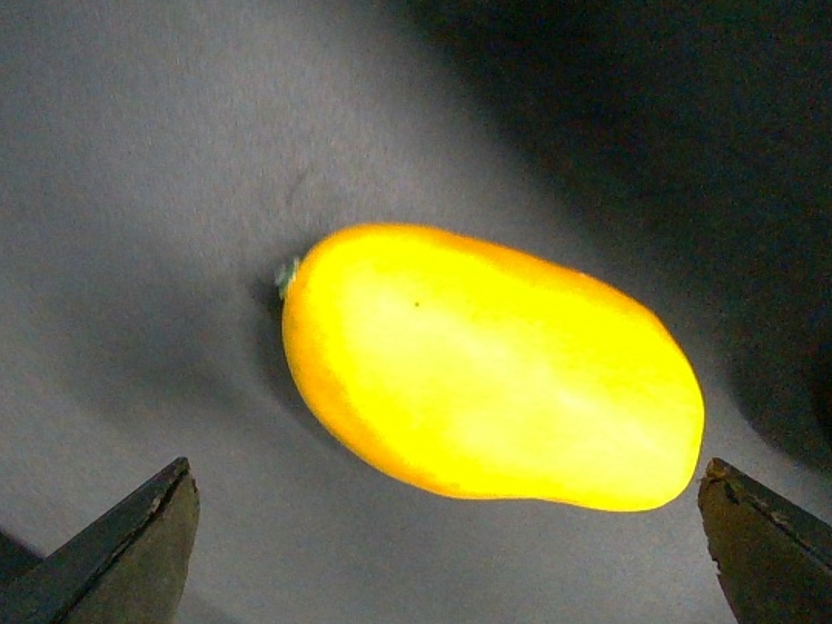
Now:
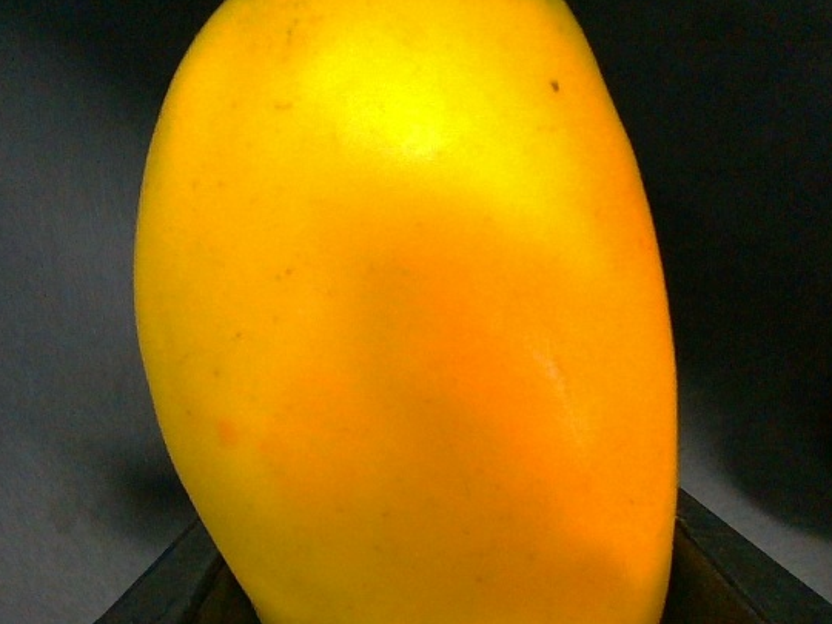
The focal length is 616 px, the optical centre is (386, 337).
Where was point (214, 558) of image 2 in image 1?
on the gripper
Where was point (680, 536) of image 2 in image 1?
on the gripper
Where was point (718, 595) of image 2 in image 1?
on the gripper
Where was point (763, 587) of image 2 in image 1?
on the gripper
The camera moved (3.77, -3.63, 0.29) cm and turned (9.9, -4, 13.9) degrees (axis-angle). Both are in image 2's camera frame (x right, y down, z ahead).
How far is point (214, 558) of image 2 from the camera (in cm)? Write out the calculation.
Same point in image 1: it moves with the camera, so can't triangulate
Depth ~ 7.2 cm
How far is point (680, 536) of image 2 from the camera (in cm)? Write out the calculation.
Same point in image 1: it moves with the camera, so can't triangulate
Depth ~ 7.9 cm
